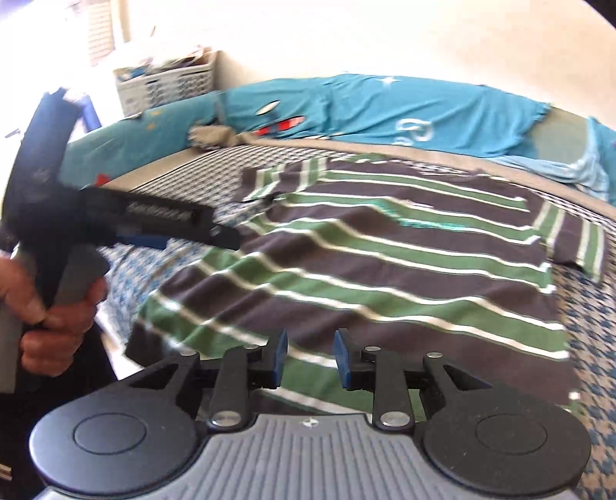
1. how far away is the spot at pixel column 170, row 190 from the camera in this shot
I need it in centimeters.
48.9 cm
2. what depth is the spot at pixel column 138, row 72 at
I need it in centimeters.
56.4 cm
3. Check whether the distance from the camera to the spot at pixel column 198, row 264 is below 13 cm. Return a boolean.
false
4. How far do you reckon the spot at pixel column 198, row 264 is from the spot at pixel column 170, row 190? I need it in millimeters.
300 mm
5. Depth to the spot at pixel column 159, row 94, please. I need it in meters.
0.656 m
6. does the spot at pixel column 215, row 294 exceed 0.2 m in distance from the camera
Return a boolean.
true
